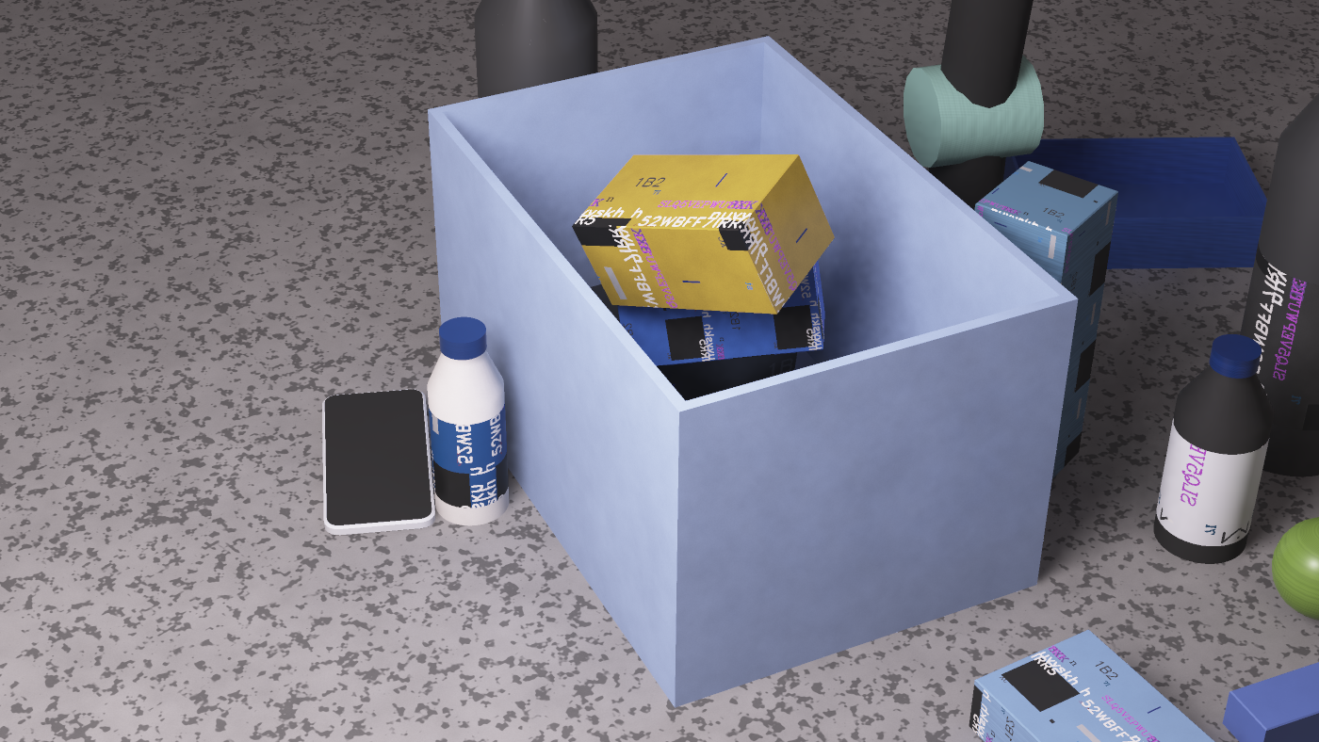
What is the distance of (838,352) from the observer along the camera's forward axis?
59.86 inches

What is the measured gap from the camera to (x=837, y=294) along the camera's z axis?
4.921ft

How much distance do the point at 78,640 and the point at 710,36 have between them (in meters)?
0.940

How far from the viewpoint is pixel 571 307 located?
4.121 ft

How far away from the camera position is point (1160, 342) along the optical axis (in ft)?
5.212

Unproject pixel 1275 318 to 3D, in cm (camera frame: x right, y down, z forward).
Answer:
(40.8, -3.5, 140.0)

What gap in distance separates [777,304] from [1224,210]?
612mm

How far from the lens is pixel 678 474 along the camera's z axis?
3.822 feet

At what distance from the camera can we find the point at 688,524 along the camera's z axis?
46.81 inches

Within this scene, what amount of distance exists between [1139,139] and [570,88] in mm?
548

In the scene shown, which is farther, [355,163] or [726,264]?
[355,163]

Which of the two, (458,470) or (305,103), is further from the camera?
(305,103)

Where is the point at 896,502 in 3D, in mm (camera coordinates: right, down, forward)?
(141, 78, 1258)

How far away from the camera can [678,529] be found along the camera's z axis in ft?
3.898

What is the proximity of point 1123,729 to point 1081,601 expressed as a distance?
6.25 inches

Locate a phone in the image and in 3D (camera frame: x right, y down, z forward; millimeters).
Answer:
(376,462), at (-194, 63, 1448)

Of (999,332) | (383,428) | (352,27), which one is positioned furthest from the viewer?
(352,27)

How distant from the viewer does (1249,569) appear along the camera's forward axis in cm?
137.5
